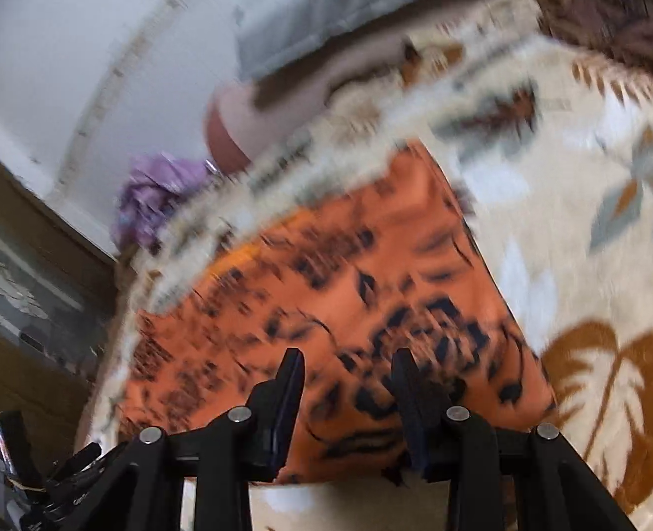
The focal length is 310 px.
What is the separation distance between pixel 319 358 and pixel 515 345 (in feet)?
0.387

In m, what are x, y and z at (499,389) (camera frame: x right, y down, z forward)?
(0.077, 0.056, 0.113)

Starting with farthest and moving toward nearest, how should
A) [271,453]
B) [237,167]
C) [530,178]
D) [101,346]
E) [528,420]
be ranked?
[101,346]
[237,167]
[530,178]
[528,420]
[271,453]

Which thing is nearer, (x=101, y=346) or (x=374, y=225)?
(x=374, y=225)

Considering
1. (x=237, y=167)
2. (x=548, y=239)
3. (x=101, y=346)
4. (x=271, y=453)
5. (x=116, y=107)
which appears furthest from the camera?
(x=101, y=346)

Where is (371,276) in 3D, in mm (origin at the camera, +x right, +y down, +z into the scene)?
(29, 7, 198)

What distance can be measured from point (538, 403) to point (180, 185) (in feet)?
2.561

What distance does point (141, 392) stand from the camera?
32.4 centimetres

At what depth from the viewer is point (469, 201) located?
0.226m

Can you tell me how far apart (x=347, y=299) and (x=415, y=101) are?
0.320 metres

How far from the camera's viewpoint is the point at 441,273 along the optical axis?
0.166 metres

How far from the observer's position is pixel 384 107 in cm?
43.0

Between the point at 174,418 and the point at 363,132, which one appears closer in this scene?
the point at 174,418

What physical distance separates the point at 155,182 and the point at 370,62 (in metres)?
0.567

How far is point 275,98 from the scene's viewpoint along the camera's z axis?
0.568m

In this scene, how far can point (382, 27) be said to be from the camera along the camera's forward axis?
45.3 centimetres

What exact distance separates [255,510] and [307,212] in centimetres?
29.1

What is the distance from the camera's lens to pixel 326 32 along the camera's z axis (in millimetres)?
446

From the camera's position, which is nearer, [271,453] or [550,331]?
[271,453]

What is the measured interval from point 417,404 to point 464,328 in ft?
0.240

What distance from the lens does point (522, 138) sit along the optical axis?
22.1 cm

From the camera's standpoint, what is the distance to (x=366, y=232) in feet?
0.778

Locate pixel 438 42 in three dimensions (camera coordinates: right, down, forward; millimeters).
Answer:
(188, -396, 408)
